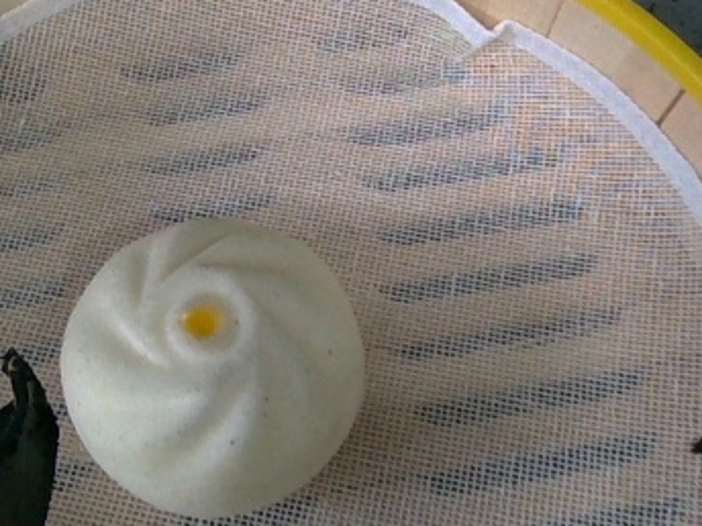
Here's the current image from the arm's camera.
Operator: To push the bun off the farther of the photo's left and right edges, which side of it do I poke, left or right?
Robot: left
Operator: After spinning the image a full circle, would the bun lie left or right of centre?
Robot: left
